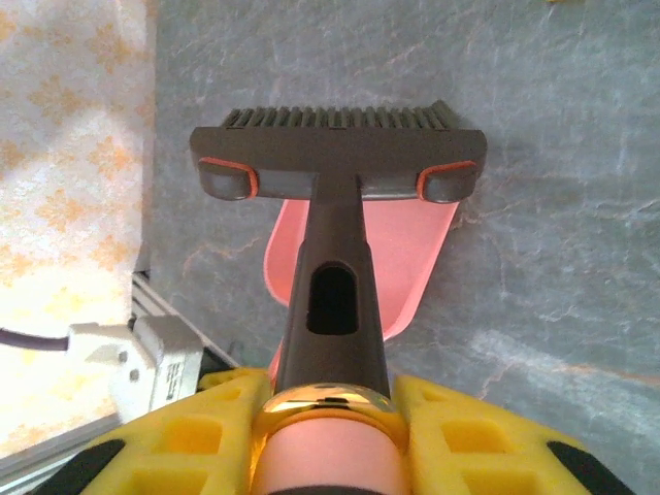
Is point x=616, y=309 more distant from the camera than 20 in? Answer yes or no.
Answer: no
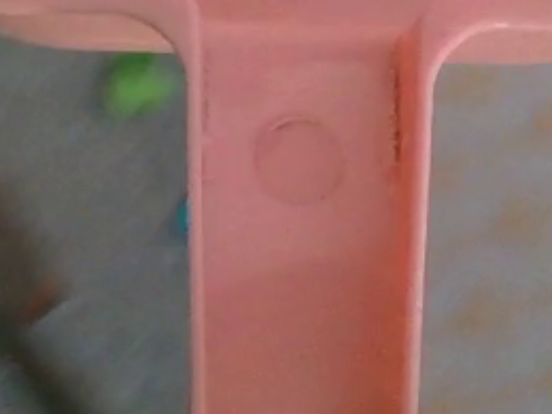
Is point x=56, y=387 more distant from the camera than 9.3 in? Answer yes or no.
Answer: yes
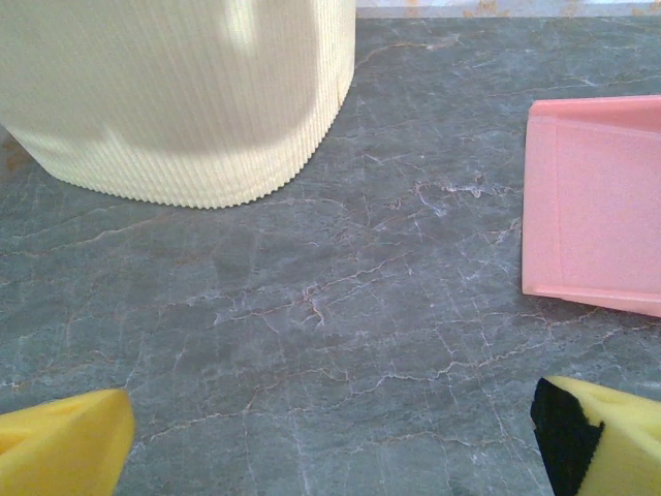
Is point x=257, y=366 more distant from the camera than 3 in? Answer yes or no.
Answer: yes
